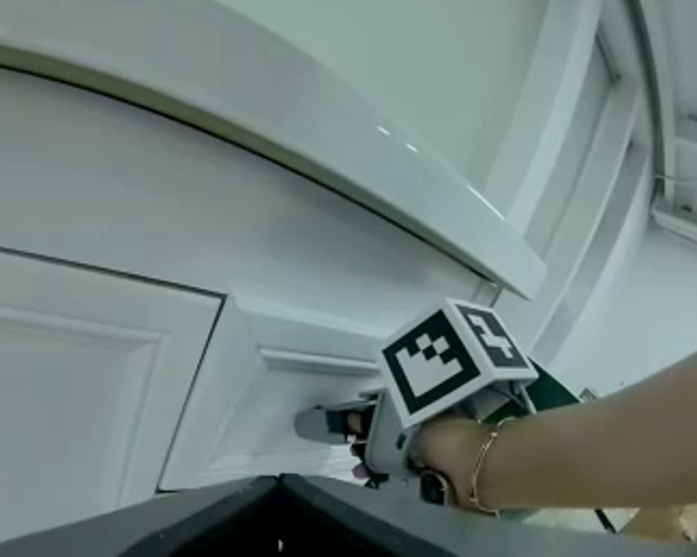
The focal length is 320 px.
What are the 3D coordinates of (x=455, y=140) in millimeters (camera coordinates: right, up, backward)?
(388, 491, -1146)

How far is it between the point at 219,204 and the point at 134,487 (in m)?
0.26

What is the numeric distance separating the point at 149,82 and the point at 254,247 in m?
0.11

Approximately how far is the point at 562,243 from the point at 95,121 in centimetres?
230.4

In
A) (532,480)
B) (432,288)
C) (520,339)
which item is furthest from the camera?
(520,339)

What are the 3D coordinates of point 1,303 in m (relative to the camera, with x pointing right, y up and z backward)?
(-0.185, -0.006, -0.113)

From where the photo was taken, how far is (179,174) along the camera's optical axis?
0.16 meters

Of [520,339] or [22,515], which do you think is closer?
[22,515]

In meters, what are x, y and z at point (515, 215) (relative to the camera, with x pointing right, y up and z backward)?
(0.667, 0.259, -1.282)

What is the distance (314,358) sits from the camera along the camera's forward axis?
259mm

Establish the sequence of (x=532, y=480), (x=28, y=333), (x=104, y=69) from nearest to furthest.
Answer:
(x=104, y=69) < (x=28, y=333) < (x=532, y=480)

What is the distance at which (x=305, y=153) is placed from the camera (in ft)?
0.52

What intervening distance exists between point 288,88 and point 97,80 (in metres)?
0.09

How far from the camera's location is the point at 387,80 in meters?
0.89

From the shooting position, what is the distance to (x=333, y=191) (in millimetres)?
217

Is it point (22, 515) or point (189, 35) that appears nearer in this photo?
point (189, 35)

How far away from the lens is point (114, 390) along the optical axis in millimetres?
172

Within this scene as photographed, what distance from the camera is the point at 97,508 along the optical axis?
0.626ft

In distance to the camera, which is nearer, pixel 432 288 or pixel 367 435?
pixel 367 435

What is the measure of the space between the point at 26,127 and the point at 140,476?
27.4cm

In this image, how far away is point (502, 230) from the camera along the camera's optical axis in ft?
0.96

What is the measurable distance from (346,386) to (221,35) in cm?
29.0

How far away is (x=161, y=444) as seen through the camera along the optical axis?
20.9 centimetres
